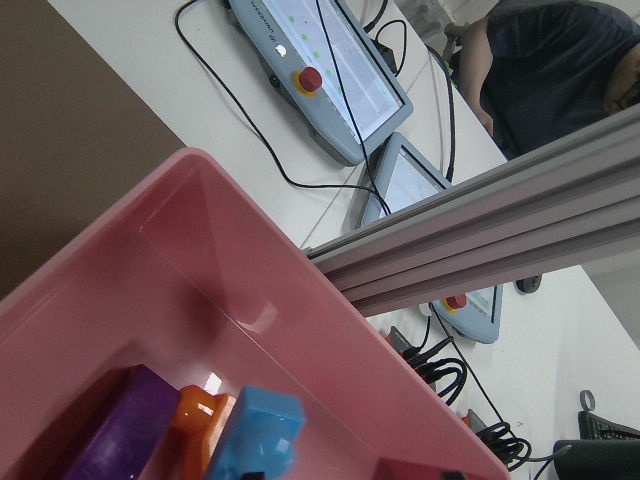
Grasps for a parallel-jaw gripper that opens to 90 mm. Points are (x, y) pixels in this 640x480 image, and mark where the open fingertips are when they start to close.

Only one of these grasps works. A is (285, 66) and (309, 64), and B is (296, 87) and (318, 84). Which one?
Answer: B

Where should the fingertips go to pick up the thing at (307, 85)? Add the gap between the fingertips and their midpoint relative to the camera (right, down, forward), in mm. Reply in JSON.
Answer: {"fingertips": [[293, 67], [318, 98]], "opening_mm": 50, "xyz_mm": [-18, -205, 597]}

